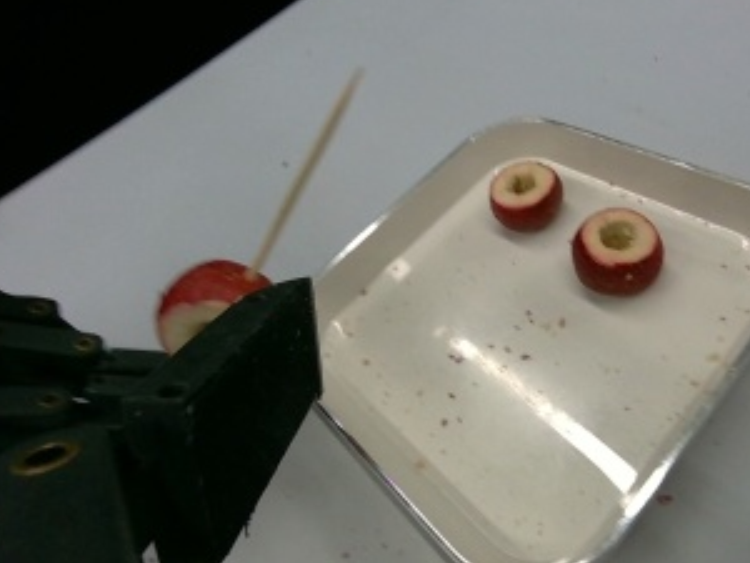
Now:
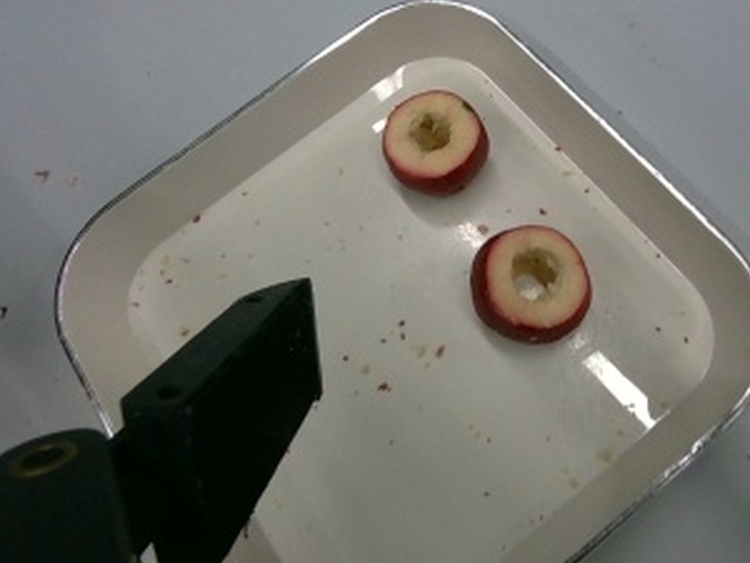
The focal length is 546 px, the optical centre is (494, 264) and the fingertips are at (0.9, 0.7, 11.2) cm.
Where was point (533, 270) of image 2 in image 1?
[615, 243]
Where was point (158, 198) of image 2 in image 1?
[335, 284]
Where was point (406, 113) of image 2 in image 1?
[502, 179]
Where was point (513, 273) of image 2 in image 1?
[602, 241]
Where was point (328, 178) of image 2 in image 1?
[453, 245]
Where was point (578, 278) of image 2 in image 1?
[649, 229]
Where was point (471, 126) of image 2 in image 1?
[548, 173]
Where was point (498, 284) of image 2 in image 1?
[593, 245]
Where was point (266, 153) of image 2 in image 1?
[406, 240]
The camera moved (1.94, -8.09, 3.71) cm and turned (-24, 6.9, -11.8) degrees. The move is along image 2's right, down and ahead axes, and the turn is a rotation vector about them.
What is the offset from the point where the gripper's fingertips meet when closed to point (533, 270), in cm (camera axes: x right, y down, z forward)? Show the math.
In image 1: (615, 243)
Lens distortion: small
Corrected for the turn = (615, 243) rotated by (24, -6.9, 11.8) degrees = (583, 22)
Shift in y = 22 - 270 = -248 px
Pixels from centre = 22 - 264 = -242 px
Depth = (focal length × move down - pixels from centre × move ahead) / shift = (546 × (-8.09) - (-242) × 3.71) / (-248) = (-4417.14 - (-897.82)) / (-248) = -3519.32 / (-248) = 14.2 cm
Right of the camera = (x - centre x) × depth / focal length = (533 - 494) × 14.2 / 546 = 1.0 cm
Down from the camera = (y - centre y) × depth / focal length = (270 - 264) × 14.2 / 546 = 0.2 cm
From the fingertips = (right, down, depth) - fingertips = (1.0, 0.2, 14.2) - (0.9, 0.7, 11.2) = (0.1, -0.5, 3.0) cm
Would closing now pinch that exact spot? no
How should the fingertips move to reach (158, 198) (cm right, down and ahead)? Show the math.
In image 1: (335, 284)
Lens distortion: small
Corrected for the turn = (335, 284) rotated by (24, -6.9, 11.8) degrees = (266, -6)
Shift in y = -6 - 198 = -204 px
Pixels from centre = -6 - 264 = -270 px
Depth = (focal length × move down - pixels from centre × move ahead) / shift = (546 × (-8.09) - (-270) × 3.71) / (-204) = (-4417.14 - (-1001.7)) / (-204) = -3415.44 / (-204) = 16.7 cm
Right of the camera = (x - centre x) × depth / focal length = (158 - 494) × 16.7 / 546 = -10.3 cm
Down from the camera = (y - centre y) × depth / focal length = (198 - 264) × 16.7 / 546 = -2.0 cm
From the fingertips = (right, down, depth) - fingertips = (-10.3, -2.0, 16.7) - (0.9, 0.7, 11.2) = (-11.2, -2.7, 5.5) cm
Would closing now pinch that exact spot? no
